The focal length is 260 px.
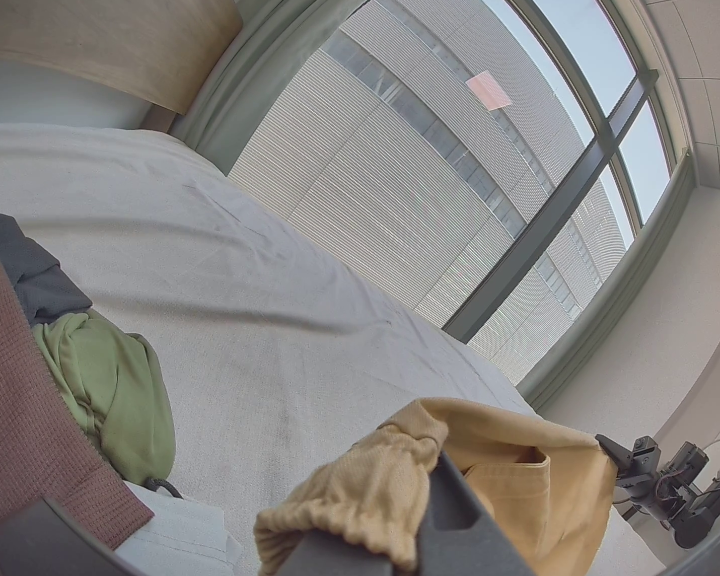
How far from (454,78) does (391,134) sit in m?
0.413

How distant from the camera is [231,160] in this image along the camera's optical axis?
2.831 feet

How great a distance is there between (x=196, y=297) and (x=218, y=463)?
191 mm

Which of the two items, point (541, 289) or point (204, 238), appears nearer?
point (204, 238)

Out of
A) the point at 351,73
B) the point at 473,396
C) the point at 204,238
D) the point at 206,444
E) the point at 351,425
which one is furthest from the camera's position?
the point at 351,73

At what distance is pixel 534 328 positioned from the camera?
1406mm

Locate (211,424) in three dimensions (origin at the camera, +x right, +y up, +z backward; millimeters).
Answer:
(-119, -104, -176)

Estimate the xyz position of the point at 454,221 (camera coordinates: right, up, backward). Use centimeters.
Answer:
(45.1, 32.6, -117.5)

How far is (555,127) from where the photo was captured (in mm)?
1038

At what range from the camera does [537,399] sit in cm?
142.4

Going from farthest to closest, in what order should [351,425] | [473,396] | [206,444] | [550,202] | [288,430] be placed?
[550,202], [473,396], [351,425], [288,430], [206,444]

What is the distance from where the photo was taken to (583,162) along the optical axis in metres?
1.087

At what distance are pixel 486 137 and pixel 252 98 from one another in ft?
3.319

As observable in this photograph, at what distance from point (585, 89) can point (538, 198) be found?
722mm

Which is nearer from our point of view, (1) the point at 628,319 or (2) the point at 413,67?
(2) the point at 413,67

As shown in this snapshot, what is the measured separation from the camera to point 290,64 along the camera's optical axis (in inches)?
28.14

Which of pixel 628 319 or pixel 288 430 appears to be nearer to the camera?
pixel 288 430

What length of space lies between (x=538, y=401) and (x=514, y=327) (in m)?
0.627

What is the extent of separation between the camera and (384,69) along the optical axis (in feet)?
2.905

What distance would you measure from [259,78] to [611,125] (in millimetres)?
1901

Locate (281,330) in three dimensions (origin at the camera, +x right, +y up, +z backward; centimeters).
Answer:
(-10.9, -5.7, -35.3)

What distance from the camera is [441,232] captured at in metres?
1.183

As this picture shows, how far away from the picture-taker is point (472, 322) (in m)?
1.305
